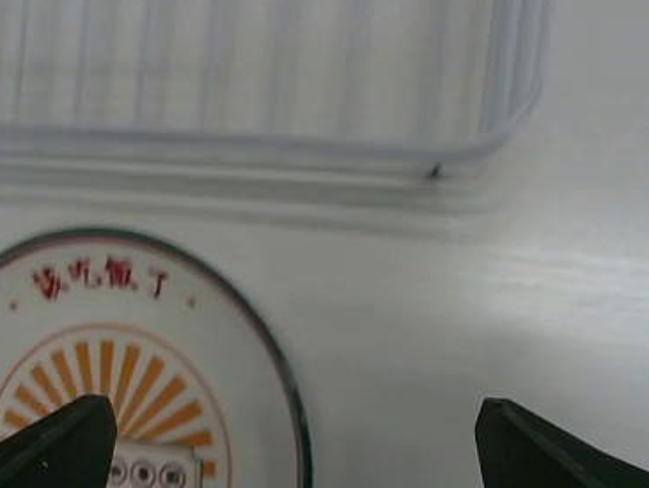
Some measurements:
Operator: Quick check: fingertips to the sunburst plate @ (139, 393), along the approach axis, how far? Answer in a sentence.
Robot: The sunburst plate @ (139, 393) is 9.3 centimeters ahead.
Operator: how much do we shift the wrist sideways to center the fingers on the sunburst plate @ (139, 393)
Tell me briefly.
Robot: Roughly 6.8 centimeters to the left.
